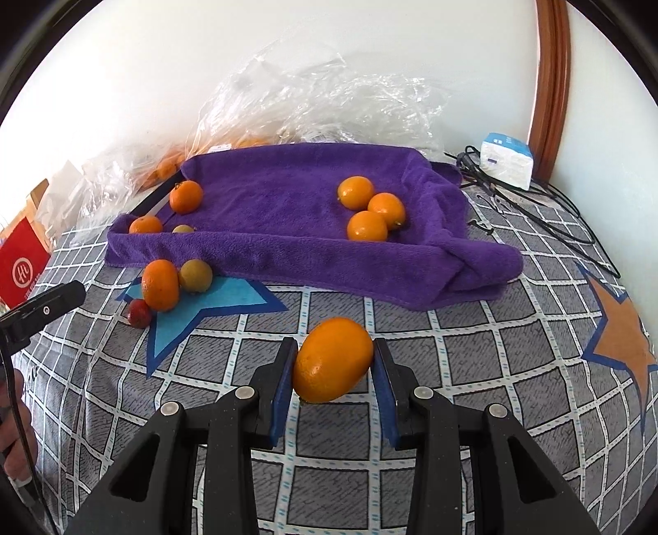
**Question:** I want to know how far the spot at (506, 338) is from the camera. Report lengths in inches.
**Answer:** 5.4 in

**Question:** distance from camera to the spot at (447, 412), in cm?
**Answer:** 6.5 cm

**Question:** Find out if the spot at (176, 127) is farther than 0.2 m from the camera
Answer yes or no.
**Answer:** Yes

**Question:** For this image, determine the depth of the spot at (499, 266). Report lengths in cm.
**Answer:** 13.8 cm

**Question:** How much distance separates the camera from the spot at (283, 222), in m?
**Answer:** 0.230 m

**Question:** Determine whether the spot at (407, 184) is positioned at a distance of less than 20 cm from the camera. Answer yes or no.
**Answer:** No

